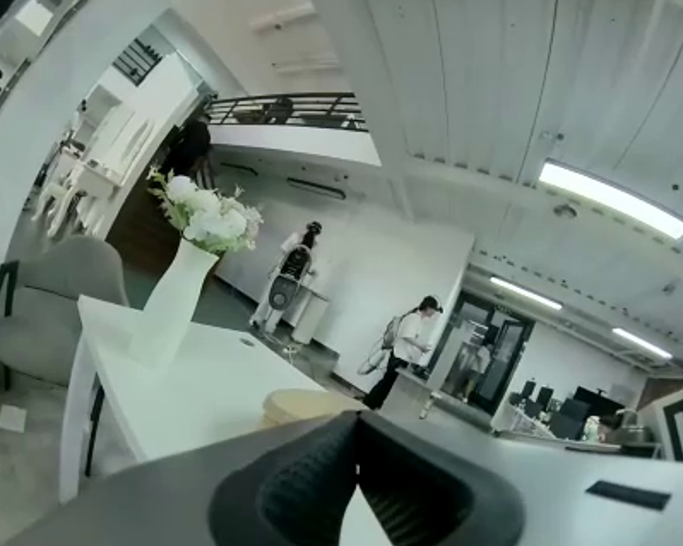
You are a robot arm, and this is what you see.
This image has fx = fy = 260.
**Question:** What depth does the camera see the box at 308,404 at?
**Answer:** 0.404 m from the camera.

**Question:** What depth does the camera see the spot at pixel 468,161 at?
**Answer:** 2.360 m from the camera.

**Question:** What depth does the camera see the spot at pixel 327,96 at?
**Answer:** 3.960 m from the camera.

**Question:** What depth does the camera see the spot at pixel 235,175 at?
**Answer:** 5.305 m from the camera.

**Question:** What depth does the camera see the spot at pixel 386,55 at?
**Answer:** 1.699 m from the camera.

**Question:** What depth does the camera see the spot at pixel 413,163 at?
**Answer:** 2.760 m from the camera.

